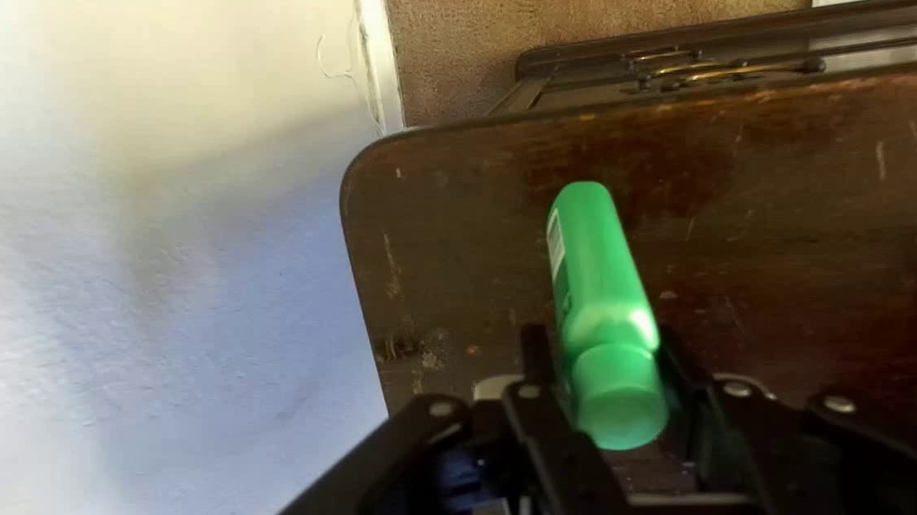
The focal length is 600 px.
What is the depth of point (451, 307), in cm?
24.5
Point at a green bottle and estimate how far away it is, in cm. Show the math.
Pixel: (600, 272)
Endpoints: (557, 322), (651, 309)
Size in the image = √((651 − 557)² + (322 − 309)²) = 95 px
True size ≈ 2.5 cm
Depth = focal length × true size / size in the image = 600 × 2.5 / 95 = 15.8 cm
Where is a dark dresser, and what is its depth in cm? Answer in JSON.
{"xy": [824, 199], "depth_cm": 20.5}
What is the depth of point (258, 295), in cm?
59.3
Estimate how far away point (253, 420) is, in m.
0.576
